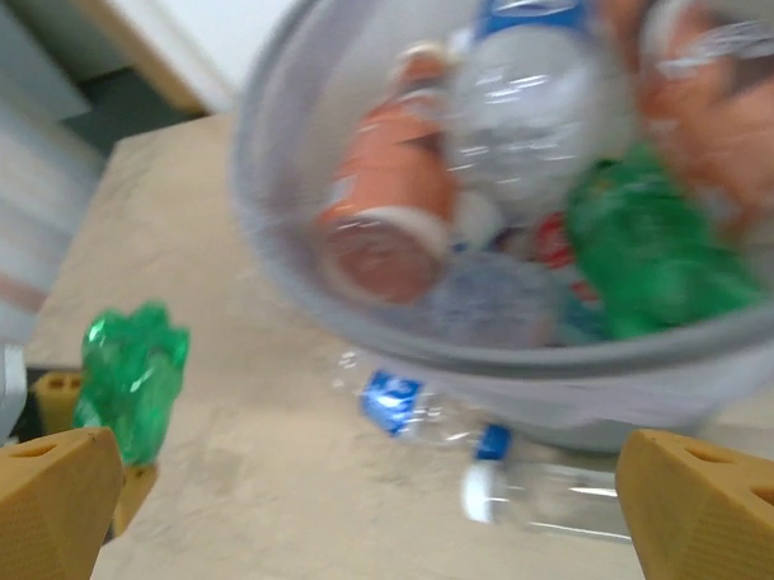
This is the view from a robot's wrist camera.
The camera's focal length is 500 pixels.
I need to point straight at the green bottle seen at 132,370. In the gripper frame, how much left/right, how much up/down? Go 131 mm to the left and 101 mm down.
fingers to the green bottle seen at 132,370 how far Close to 224 mm.
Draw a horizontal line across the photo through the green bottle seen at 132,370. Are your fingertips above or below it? The fingertips appear below the green bottle seen at 132,370 in the photo.
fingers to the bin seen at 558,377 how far Close to 54 mm.
